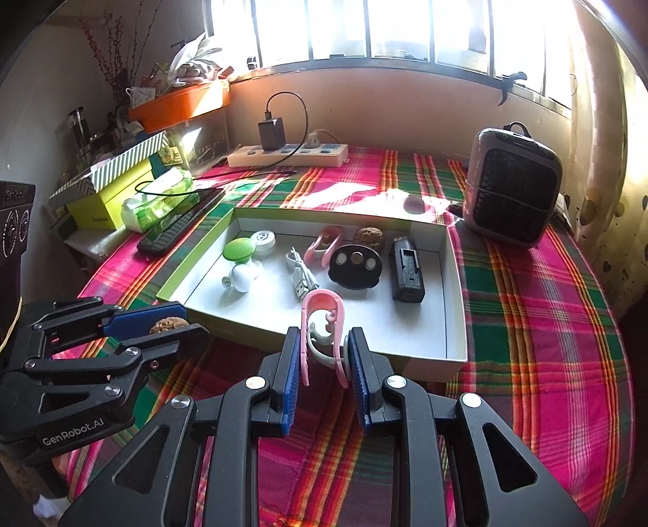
Which side of the heater, right or left, should a spoon go if it must sit between the heater and the black round disc in the picture?
=> Left
If the green-capped white gadget were slid straight toward the heater, would it move left or right across the image?
=> Right
Which edge of the image, right or left, should be trimmed inward to remove the black block at (406, 270) while keeping the green-capped white gadget?
=> Right
